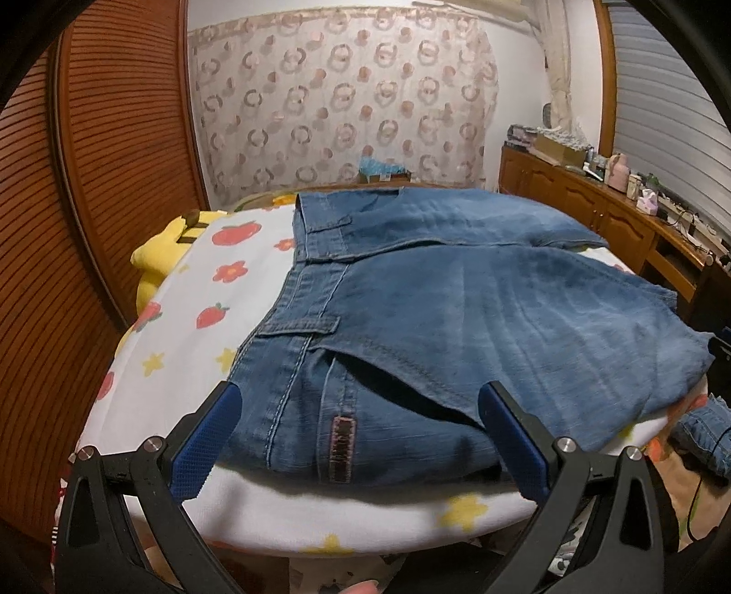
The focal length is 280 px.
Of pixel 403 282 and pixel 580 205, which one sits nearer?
pixel 403 282

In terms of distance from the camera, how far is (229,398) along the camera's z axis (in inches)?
3.79

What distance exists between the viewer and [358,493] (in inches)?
4.95

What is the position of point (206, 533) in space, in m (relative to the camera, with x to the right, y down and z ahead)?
(-0.080, 0.117, 0.102)

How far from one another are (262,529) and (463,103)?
7.387ft

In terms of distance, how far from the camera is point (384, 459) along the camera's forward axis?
11.8 centimetres

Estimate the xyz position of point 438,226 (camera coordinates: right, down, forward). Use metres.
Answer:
(0.098, -0.104, 0.326)

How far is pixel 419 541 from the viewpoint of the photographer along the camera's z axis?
10.6cm

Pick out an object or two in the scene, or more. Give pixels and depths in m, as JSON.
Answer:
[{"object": "patterned curtain", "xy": [343, 105], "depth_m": 1.541}, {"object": "yellow plush", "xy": [160, 246], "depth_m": 0.480}]

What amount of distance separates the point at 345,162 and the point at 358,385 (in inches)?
77.45

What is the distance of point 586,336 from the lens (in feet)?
0.57

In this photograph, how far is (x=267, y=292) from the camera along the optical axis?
10.21 inches

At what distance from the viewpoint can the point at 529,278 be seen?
0.24 m

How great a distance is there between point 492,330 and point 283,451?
0.15m

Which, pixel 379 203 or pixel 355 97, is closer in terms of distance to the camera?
pixel 379 203

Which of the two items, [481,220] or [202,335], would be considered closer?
[202,335]

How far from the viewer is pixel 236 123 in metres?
1.54

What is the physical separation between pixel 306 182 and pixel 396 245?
1.84 metres
